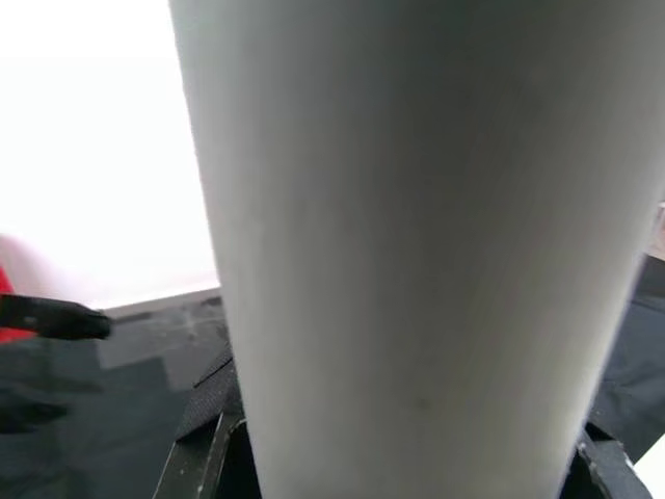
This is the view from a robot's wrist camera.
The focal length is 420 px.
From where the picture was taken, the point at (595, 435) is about 2.7 in away.
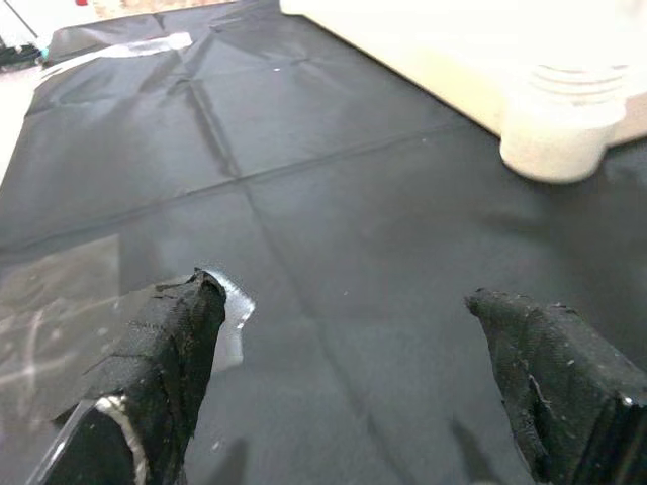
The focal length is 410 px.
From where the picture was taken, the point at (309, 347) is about 7.2 in away.
